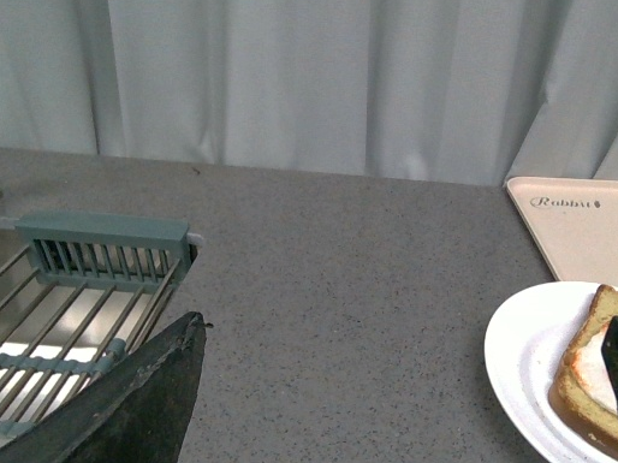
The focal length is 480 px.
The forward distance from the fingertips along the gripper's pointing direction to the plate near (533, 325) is 25 cm.
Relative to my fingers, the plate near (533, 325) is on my right.
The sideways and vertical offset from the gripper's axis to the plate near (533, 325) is 15 cm right and 21 cm down.
